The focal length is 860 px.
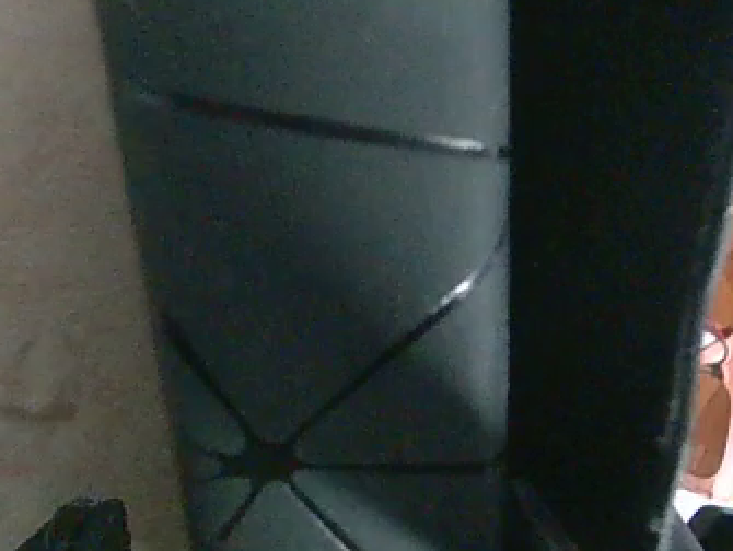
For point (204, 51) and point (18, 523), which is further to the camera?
point (18, 523)

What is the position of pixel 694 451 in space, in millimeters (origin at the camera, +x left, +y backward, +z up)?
(-154, -418, -83)

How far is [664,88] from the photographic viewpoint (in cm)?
7.0

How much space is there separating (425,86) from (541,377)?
0.04m

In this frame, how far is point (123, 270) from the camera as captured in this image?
0.10 metres

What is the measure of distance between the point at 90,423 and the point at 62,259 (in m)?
0.02

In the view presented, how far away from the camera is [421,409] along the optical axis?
0.07 m

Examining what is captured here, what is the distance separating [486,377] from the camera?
7.5cm

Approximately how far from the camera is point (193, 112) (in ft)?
0.20

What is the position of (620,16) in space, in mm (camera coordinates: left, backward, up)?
(-20, -69, 21)

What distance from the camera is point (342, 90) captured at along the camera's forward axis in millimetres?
60

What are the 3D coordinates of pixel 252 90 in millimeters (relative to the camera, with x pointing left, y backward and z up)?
(8, -59, 13)

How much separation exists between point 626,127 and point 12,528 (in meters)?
0.08

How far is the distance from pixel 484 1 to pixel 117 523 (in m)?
0.07

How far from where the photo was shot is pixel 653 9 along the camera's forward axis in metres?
0.07

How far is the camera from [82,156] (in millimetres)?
88

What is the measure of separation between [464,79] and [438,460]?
0.111 ft

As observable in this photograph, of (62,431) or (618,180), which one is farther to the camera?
(62,431)

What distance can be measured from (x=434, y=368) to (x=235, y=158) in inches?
0.98

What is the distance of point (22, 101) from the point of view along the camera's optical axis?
8.0 centimetres
